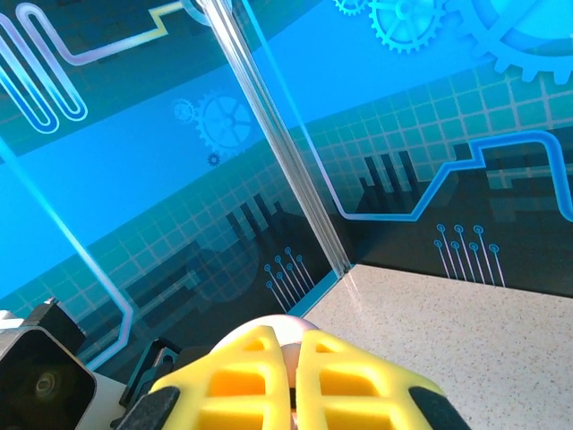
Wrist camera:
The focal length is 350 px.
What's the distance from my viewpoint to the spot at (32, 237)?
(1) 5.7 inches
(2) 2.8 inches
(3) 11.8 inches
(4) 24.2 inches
4
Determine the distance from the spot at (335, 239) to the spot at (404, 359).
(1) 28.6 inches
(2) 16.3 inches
2
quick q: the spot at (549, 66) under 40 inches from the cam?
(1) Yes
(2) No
1
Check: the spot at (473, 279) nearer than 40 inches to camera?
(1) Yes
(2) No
1
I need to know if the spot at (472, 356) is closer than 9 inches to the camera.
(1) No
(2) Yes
1
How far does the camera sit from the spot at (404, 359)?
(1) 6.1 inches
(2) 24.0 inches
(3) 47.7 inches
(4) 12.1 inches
2
